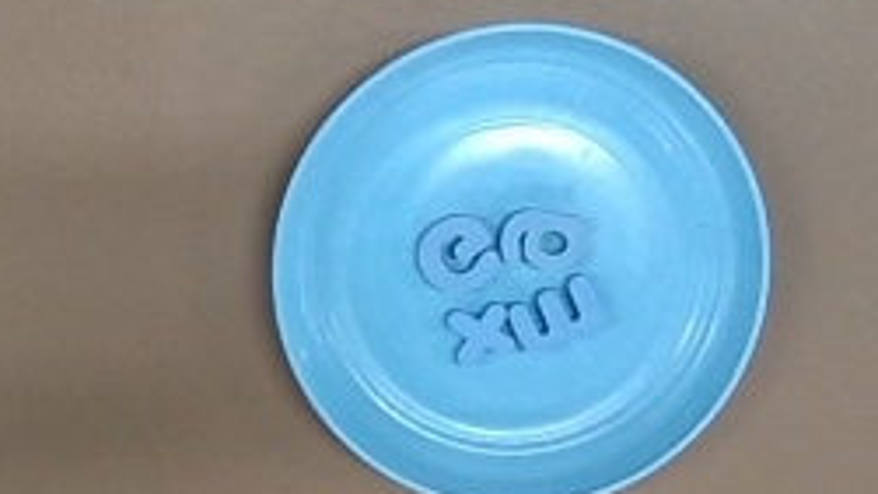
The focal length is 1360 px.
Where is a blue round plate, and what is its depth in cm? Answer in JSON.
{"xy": [522, 229], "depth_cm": 55.2}
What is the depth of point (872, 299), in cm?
56.1
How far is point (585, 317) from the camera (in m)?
0.560
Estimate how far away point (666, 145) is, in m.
0.545
